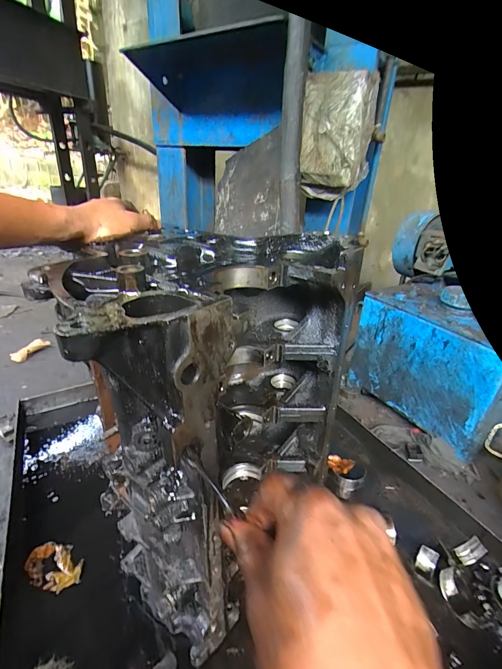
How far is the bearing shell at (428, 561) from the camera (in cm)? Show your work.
Opposite edges: (431, 548), (421, 577)
Actual size ≈ 4.9 cm
Size in the image = sqrt((431 - 421)^2 + (577 - 548)^2) = 31 px
Focal length ≈ 330 px
Depth = focal length * actual size / size in the image = 330 * 4.9 / 31 = 52.2 cm
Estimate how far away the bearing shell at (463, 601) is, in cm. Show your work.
Opposite edges: (447, 567), (484, 629)
Actual size ≈ 10.5 cm
Size in the image = sqrt((484 - 447)^2 + (629 - 567)^2) = 72 px
Depth = focal length * actual size / size in the image = 330 * 10.5 / 72 = 48.1 cm
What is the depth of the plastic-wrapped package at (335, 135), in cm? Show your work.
Opposite edges: (344, 70), (330, 201)
Actual size ≈ 36.6 cm
Size in the image = sqrt((344 - 330)^2 + (201 - 70)^2) = 132 px
Depth = focal length * actual size / size in the image = 330 * 36.6 / 132 = 91.5 cm
